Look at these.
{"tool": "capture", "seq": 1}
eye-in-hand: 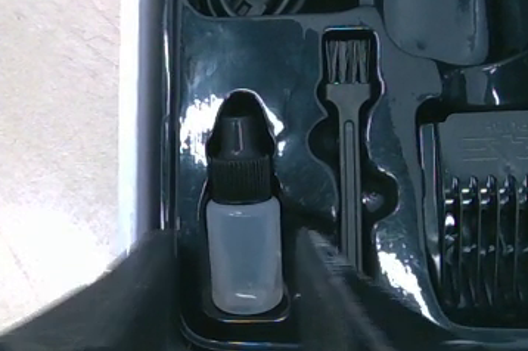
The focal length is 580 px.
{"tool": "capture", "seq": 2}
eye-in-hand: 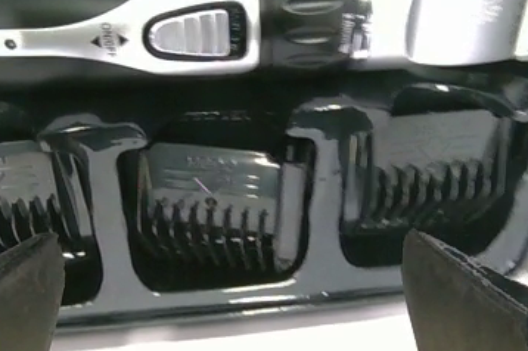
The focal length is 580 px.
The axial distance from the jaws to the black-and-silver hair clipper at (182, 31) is 2.4 cm.
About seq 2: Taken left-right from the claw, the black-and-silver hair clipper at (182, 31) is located 1.1 cm left.
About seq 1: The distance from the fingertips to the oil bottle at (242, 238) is 0.9 cm.
